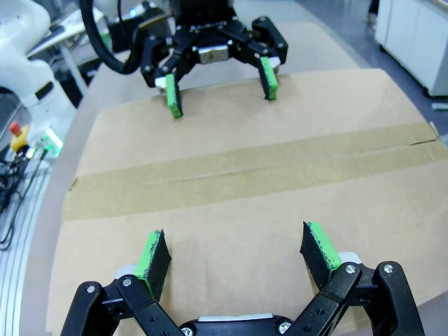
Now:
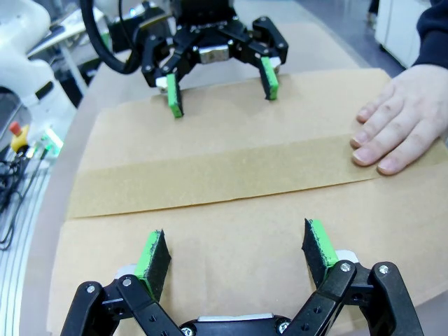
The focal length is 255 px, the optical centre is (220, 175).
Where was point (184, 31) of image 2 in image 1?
[183, 31]
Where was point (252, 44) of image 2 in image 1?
[251, 44]
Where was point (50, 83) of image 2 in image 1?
[50, 83]
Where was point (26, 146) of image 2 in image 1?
[26, 146]
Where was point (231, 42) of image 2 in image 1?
[230, 42]
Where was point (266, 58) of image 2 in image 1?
[265, 58]
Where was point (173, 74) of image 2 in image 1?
[172, 74]
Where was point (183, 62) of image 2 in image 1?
[182, 62]
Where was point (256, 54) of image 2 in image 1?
[255, 54]
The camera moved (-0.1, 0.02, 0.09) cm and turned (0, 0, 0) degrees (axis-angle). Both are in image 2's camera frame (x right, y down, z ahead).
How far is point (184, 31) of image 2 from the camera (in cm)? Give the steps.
In image 1: (183, 31)
Lens distortion: too large to triangulate
Depth by eye ≈ 25.2 cm
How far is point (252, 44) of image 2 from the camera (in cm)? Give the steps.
In image 1: (251, 44)
Lens distortion: too large to triangulate
Depth by eye ≈ 24.2 cm
